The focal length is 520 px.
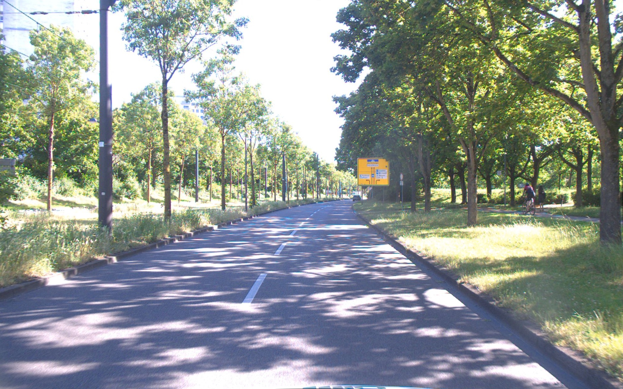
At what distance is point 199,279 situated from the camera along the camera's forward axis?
9105 millimetres

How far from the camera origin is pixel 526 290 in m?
7.12

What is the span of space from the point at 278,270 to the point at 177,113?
123 feet

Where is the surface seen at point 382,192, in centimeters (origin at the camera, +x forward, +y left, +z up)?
(6865, -865, -12)

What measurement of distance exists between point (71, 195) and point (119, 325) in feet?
168

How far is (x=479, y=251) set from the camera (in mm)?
12012

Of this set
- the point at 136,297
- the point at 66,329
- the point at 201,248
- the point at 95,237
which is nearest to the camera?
the point at 66,329

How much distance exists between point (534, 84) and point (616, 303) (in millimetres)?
6987

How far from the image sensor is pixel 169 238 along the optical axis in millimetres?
15430

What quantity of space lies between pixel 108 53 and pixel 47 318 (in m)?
8.43

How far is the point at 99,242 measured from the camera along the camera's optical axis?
11.0 metres

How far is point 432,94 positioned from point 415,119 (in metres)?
5.96

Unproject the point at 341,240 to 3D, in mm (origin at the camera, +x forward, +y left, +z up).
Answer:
(17158, -804, -1520)

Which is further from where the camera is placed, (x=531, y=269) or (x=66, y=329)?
(x=531, y=269)

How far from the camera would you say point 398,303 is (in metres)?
7.38

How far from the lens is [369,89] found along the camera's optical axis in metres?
20.1

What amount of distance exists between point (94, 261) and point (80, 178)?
176 feet

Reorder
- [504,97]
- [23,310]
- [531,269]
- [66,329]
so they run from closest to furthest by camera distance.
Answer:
[66,329]
[23,310]
[531,269]
[504,97]

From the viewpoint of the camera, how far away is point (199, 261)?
11.5m

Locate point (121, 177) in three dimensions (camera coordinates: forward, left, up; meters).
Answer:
(67.92, 25.23, 1.70)

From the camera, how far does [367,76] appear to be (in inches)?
839

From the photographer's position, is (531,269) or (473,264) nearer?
(531,269)

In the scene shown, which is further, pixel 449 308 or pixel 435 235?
pixel 435 235
